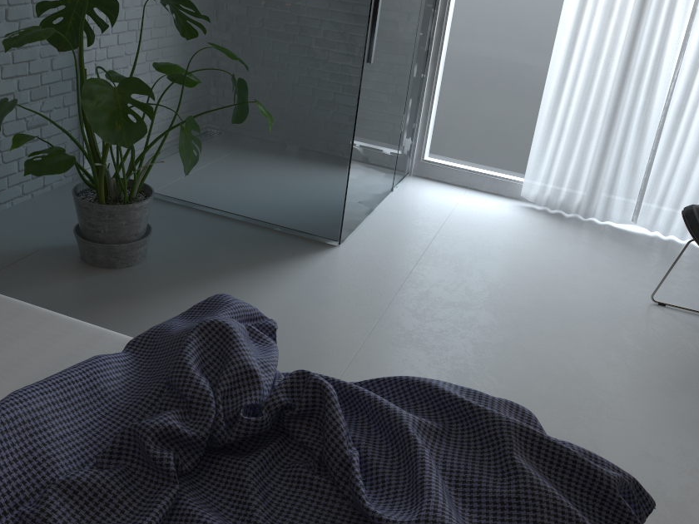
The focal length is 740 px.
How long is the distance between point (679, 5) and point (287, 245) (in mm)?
2241

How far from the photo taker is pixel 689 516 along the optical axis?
2.05m

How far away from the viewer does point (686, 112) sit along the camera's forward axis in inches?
145

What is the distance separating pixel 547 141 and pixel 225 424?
10.2ft

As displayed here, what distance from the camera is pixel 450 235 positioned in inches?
142

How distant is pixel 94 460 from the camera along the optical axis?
121cm

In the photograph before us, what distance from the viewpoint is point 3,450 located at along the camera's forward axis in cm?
113

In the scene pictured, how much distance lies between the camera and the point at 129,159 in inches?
140

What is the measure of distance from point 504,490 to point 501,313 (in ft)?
6.05

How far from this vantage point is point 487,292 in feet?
10.2

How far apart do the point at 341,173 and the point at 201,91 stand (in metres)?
0.74

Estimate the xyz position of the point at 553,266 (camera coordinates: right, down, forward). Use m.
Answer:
(0.95, 0.02, 3.42)

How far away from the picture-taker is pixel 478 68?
4.05m

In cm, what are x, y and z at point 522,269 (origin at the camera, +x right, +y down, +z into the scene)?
(78, 3, 335)

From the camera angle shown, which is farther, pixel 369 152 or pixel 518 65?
pixel 518 65

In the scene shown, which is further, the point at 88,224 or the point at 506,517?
the point at 88,224

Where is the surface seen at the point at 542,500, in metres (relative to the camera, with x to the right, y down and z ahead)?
(0.29, 0.36, 1.14)

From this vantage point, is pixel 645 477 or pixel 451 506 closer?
pixel 451 506

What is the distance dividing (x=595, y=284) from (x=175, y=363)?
8.04 ft

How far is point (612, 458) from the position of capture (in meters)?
2.23

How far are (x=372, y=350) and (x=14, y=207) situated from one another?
5.92 feet

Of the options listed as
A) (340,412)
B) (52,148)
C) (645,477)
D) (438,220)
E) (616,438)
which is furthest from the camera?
(438,220)

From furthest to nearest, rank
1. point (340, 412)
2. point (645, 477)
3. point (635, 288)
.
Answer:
point (635, 288)
point (645, 477)
point (340, 412)
